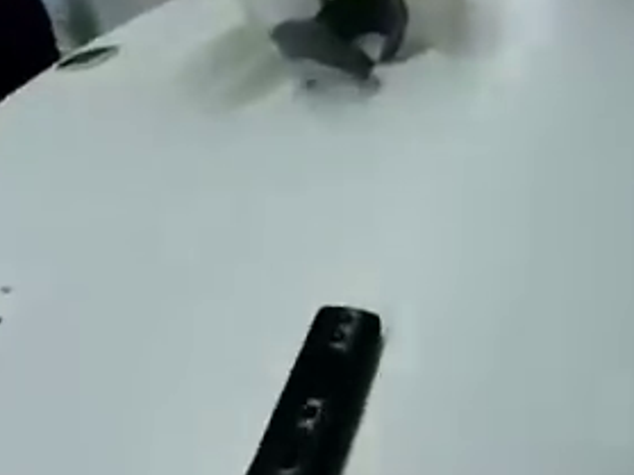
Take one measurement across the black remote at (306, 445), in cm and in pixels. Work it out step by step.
True size ≈ 4.1 cm
Opposite edges: (265, 428), (345, 462)
Apparent size = sqrt((345 - 265)^2 + (462 - 428)^2) = 87 px
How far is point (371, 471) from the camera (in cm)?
20.9
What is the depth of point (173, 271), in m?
0.330
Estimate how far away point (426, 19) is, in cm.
51.6
